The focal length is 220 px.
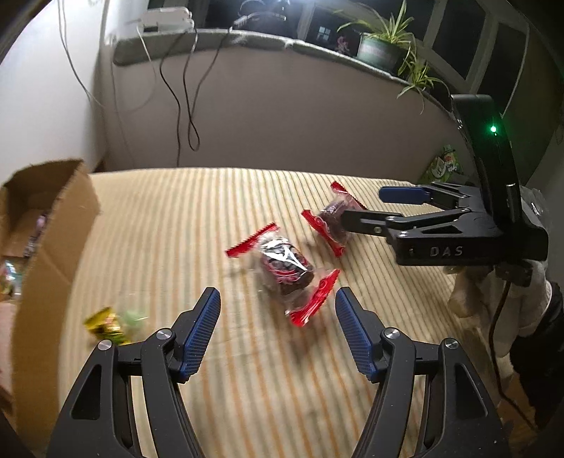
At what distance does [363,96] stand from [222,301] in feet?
2.064

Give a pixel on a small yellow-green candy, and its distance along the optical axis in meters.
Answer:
(113,325), 0.109 meters

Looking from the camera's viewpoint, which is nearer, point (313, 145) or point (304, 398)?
point (304, 398)

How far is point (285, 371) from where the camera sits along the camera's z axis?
0.428 feet

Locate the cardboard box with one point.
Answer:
[44, 253]

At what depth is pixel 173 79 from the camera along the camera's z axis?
38.1 cm

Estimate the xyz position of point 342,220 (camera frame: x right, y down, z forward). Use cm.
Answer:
(4.9, -0.7, 17.2)

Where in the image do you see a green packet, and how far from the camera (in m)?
[443,163], 0.693 m

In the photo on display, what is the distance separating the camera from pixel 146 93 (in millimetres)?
385

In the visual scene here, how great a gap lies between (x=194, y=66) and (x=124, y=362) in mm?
550

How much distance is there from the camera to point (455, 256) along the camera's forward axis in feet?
0.311

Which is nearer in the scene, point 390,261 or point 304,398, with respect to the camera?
point 304,398

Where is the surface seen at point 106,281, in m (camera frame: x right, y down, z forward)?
(-0.147, 0.043, 0.135)

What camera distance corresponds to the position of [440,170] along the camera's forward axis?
0.713 metres

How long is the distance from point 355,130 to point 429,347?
0.657 m

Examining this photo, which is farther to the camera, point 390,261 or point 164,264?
point 390,261

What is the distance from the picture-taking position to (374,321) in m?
0.083

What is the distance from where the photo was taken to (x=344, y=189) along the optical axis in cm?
23.7

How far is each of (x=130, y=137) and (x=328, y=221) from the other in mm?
574

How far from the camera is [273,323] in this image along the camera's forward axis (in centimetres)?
15.4
